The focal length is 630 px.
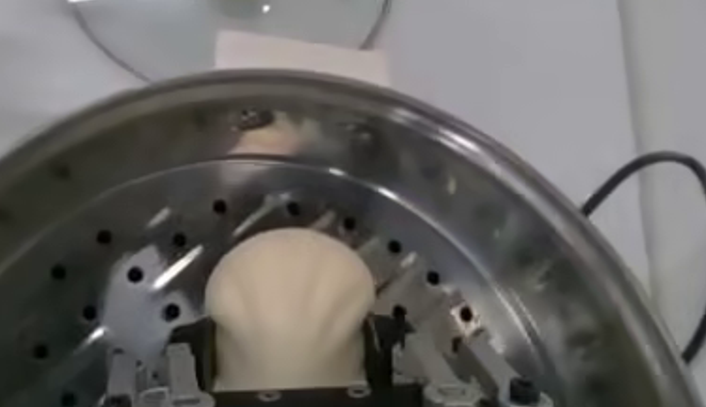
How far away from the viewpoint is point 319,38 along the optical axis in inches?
19.01

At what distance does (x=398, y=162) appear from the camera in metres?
0.258

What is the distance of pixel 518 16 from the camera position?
0.548 metres

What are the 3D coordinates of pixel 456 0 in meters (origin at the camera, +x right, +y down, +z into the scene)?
(0.084, -0.170, 0.537)

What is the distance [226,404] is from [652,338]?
0.156 meters

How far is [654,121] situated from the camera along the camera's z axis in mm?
542

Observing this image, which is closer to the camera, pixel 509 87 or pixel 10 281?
pixel 10 281

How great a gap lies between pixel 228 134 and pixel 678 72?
0.422m

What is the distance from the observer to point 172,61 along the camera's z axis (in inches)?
17.64

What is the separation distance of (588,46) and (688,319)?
0.229m

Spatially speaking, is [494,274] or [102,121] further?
[494,274]

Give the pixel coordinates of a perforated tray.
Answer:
(19, 377)

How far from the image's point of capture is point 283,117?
0.240 meters

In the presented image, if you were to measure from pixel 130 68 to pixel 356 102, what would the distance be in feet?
0.888

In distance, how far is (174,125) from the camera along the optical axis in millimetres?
226

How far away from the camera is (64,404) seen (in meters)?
0.238

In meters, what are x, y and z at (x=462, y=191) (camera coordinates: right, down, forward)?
(0.042, -0.005, 0.255)

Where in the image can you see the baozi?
[292,294]

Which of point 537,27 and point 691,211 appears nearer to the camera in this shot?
point 691,211
